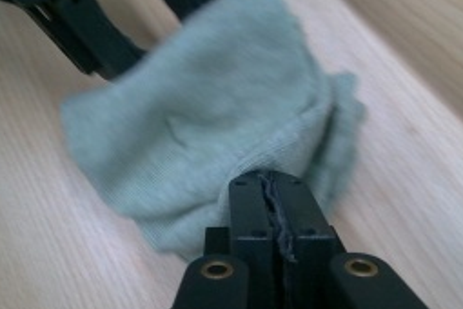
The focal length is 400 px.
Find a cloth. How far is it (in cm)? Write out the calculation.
Position in the image: (226, 108)
Edges: (116, 210), (319, 69)
Size in pixels = √((319 - 116)² + (210 - 69)²) = 247 px
Physical size ≈ 6.8 cm
Depth = focal length · physical size / size in pixels = 400 · 6.8 / 247 = 11.0 cm
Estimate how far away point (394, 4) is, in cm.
14.9
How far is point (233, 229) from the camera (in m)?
0.070
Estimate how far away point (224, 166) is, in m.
0.104
